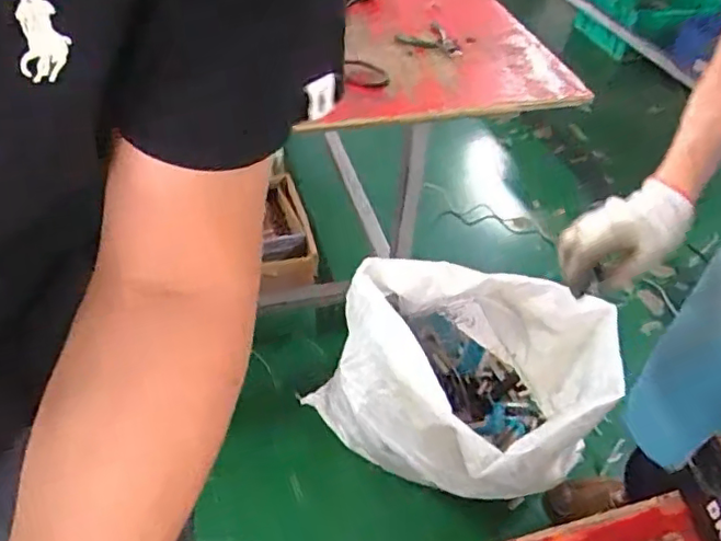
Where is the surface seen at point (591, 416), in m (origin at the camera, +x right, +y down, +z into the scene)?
(0.419, 0.266, 1.163)

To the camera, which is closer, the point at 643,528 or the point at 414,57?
the point at 643,528

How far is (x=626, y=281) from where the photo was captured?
69.4 centimetres

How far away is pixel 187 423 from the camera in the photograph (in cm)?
31.7

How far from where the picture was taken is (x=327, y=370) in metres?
1.462

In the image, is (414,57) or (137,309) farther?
(414,57)

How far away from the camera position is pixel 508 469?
105.4 cm

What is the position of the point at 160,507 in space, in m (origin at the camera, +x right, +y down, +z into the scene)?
(-0.098, 0.117, 0.315)

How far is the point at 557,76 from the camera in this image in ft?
3.321

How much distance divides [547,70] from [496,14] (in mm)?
199

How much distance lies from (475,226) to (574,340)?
94.1cm

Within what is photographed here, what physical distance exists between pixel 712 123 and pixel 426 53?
52.2cm

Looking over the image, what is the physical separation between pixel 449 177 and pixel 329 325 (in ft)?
2.823

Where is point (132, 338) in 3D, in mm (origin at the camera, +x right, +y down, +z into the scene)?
(-113, 34, 316)

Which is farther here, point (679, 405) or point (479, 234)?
point (479, 234)

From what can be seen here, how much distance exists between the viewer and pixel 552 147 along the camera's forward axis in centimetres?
211.2

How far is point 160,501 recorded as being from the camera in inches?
12.37

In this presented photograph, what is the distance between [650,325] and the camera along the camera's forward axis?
166.2 centimetres

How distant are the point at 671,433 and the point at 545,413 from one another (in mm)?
484

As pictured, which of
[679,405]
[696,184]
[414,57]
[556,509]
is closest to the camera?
[696,184]

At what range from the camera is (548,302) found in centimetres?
118.0

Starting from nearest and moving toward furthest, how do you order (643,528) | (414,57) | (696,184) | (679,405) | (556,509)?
1. (643,528)
2. (696,184)
3. (679,405)
4. (414,57)
5. (556,509)

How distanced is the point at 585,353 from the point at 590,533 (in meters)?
0.696
